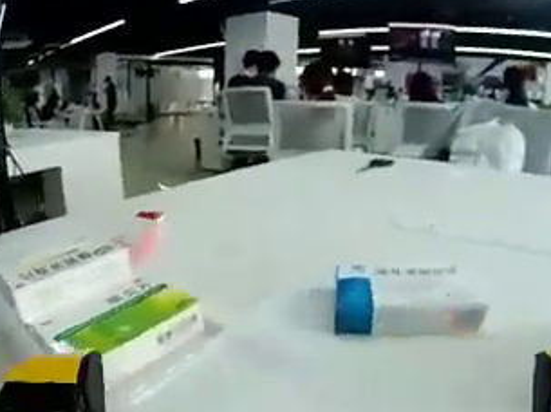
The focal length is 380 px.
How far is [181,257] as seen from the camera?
45.0 centimetres

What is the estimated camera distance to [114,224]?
560 mm

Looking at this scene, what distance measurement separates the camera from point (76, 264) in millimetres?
281

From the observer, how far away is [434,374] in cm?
24.0

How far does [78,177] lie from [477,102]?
2.003m

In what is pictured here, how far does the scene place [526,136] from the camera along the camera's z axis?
49.54 inches

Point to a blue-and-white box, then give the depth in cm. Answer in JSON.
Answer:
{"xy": [407, 300], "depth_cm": 28.5}

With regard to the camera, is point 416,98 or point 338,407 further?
point 416,98

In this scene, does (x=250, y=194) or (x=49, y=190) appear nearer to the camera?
(x=250, y=194)

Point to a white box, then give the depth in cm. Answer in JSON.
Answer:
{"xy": [69, 277], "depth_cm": 27.1}

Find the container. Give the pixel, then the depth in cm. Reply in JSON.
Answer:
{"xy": [172, 351], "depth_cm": 27.9}

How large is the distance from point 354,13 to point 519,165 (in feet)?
15.633

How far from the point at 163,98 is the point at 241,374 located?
5469mm

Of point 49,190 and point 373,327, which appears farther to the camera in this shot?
point 49,190

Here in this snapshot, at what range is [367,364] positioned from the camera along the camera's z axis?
0.853ft

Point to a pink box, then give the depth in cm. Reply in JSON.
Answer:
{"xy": [147, 235], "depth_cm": 46.8}

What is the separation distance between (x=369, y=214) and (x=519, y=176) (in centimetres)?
56.5

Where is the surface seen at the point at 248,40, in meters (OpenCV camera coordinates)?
(-0.432, -2.388, 5.207)

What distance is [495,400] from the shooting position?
0.664ft

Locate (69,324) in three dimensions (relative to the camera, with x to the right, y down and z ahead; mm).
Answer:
(-154, 88, 245)

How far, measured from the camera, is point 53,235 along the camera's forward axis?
51.0 cm
